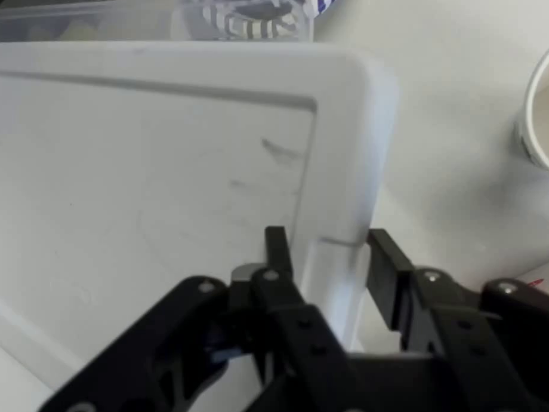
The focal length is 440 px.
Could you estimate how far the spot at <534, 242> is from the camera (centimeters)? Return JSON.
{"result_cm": 32.1}
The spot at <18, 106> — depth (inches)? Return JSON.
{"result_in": 10.1}
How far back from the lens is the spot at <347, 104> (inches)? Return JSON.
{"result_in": 6.3}
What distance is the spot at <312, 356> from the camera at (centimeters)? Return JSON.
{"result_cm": 8.7}
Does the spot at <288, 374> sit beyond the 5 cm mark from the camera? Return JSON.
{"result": true}
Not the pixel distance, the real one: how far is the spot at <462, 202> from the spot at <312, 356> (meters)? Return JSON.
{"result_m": 0.280}
